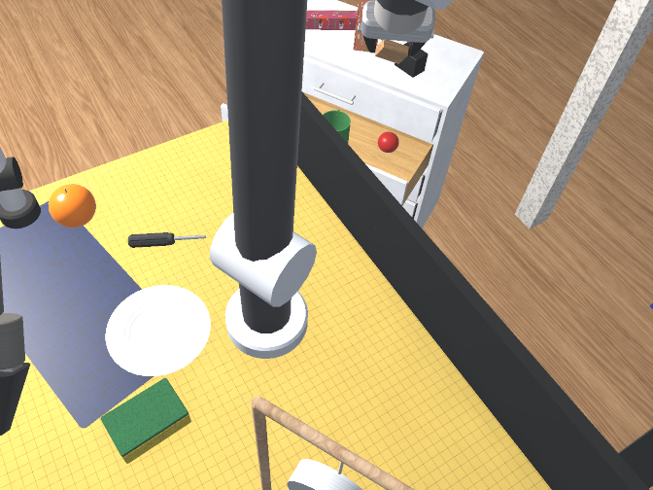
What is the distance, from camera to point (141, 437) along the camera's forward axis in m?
0.837

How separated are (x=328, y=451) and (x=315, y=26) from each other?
1.558 metres

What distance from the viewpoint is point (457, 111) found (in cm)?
175.7

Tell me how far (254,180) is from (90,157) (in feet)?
6.056

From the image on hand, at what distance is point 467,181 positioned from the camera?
2332 millimetres

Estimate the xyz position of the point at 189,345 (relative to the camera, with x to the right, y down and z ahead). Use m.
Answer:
(-0.217, 0.160, 0.954)

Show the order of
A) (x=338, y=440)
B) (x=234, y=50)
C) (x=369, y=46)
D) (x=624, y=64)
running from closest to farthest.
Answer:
(x=234, y=50), (x=369, y=46), (x=338, y=440), (x=624, y=64)

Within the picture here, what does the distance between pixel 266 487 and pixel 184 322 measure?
17.72 inches

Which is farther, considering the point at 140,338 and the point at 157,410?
the point at 140,338

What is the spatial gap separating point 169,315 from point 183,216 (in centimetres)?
21.4

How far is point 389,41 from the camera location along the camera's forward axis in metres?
0.830

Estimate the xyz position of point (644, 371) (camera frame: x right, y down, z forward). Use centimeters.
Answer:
(99.0, 39.5, 188.6)

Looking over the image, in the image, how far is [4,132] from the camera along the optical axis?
235.9 centimetres

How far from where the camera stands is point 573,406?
765mm

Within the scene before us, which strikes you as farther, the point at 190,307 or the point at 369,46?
the point at 190,307

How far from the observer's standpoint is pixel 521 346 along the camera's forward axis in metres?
0.812

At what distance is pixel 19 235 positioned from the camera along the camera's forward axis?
1.076 metres
